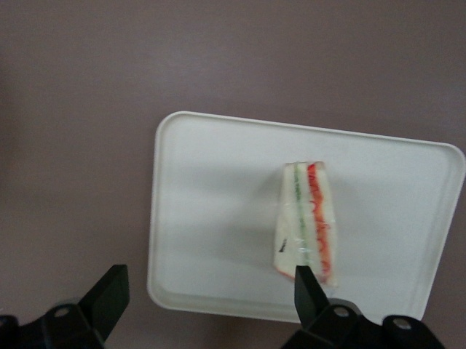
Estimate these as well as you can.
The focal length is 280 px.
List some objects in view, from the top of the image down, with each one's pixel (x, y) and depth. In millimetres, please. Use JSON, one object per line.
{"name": "white tray", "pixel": [216, 185], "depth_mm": 359}
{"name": "wrapped sandwich", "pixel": [306, 229], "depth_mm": 311}

